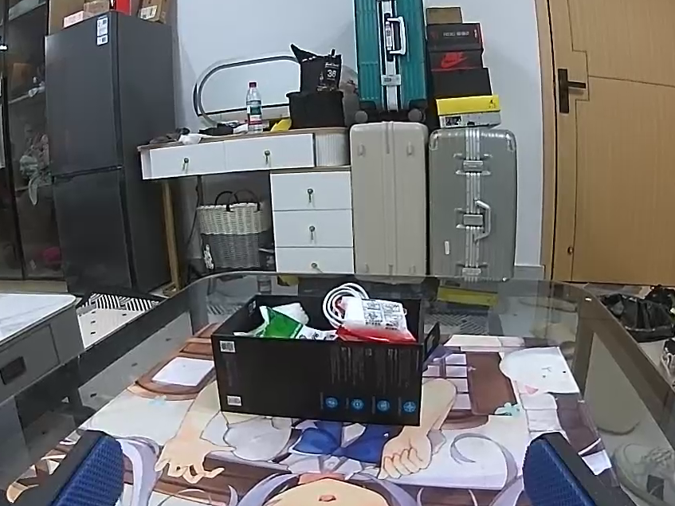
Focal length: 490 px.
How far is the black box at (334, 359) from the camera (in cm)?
40.4
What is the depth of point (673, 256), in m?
2.067
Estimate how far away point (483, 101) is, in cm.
177.2
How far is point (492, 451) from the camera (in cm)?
34.8
